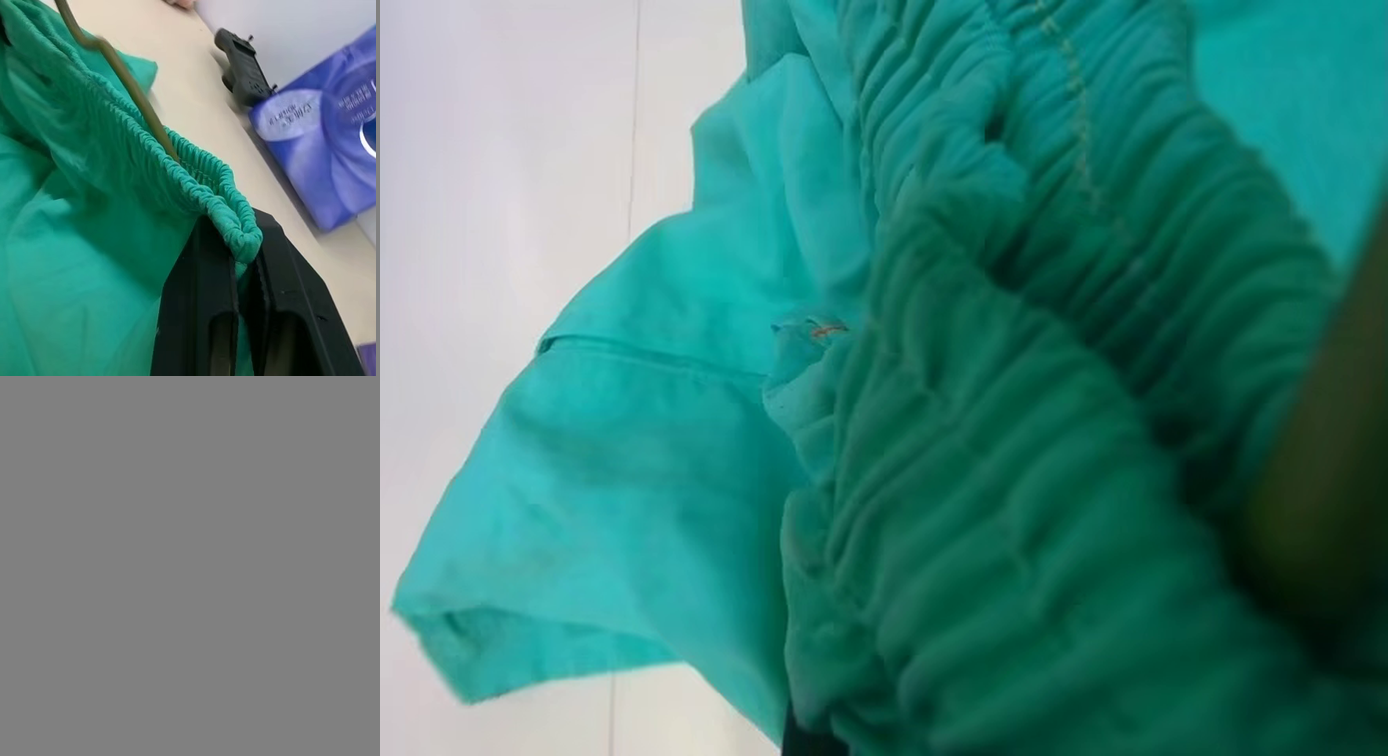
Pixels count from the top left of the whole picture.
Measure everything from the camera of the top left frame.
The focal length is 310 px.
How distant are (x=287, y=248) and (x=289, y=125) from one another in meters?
0.451

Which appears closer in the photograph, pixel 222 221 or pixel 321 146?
pixel 222 221

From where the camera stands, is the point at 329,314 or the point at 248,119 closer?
the point at 329,314

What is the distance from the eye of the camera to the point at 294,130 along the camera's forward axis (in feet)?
1.570

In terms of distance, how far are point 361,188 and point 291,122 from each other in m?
0.146

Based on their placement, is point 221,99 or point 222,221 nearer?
point 222,221

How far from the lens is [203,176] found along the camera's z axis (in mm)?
89

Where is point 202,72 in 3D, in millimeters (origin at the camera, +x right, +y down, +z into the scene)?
(28, -223, 592)

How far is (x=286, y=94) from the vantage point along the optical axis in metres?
0.492

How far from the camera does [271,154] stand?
1.812 ft

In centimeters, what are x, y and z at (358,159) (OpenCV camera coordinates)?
(24.8, -4.2, 43.7)

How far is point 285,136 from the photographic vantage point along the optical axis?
1.589ft

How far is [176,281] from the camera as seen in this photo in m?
0.063

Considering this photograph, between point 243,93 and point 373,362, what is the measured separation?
43.2 centimetres

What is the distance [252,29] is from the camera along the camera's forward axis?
2.131ft

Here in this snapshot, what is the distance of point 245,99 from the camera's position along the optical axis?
1.762 ft

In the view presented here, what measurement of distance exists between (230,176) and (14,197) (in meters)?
0.157
